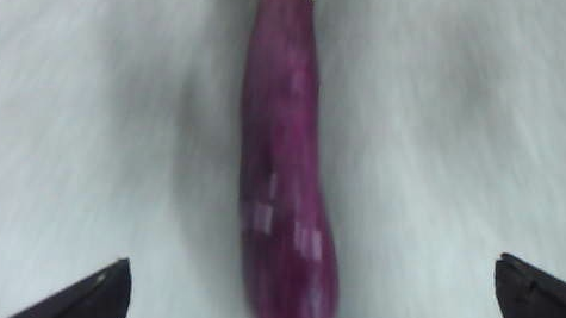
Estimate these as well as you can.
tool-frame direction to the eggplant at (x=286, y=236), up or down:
Down
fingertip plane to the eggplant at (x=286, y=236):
6.8 cm
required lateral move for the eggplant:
Left
